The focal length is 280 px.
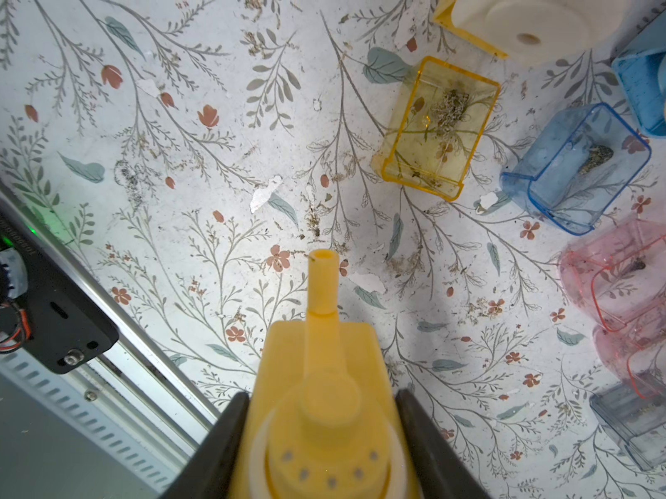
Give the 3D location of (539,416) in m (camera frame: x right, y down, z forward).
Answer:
(0.204, 0.155, 0.279)

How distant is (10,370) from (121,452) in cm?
12.5

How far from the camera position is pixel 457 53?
161mm

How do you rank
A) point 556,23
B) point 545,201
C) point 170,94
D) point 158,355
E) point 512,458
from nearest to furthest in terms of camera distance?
point 556,23
point 170,94
point 545,201
point 158,355
point 512,458

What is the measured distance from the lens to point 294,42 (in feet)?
0.512

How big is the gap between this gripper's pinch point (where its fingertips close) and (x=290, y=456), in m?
0.040

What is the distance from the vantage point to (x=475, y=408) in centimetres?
27.2

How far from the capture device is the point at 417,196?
0.627ft

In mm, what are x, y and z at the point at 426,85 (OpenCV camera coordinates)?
(55, -91, 165)

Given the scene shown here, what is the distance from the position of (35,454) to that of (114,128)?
34.1cm

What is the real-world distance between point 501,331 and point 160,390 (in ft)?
1.001

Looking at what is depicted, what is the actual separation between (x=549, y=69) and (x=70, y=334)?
1.215ft

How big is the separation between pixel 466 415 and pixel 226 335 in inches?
9.43

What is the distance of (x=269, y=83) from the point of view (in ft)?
0.537

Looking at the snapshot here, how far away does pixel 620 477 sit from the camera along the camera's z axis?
319 mm

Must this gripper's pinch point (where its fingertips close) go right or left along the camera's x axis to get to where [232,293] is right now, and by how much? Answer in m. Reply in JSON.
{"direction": "left", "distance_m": 0.077}

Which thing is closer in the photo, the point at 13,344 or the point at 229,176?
the point at 229,176

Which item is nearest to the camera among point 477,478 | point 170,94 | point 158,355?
point 477,478

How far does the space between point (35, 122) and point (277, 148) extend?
0.484 ft

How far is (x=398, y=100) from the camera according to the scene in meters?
0.169

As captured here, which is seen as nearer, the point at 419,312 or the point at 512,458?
the point at 419,312

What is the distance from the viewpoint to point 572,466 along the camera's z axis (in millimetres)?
311

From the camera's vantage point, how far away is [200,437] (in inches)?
11.03

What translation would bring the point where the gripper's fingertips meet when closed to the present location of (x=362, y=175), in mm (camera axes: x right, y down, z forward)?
(20, -96, 89)

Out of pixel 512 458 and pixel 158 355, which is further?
pixel 512 458

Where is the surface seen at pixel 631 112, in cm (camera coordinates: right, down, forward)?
(18.5, -8.0, 17.4)

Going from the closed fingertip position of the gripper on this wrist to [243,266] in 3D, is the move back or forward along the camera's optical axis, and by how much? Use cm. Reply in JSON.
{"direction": "forward", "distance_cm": 11.3}
